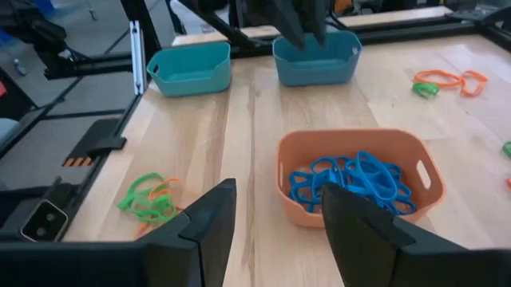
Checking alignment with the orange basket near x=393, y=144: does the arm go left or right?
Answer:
Right.
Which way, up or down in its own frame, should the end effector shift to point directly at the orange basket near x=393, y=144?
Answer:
Down.
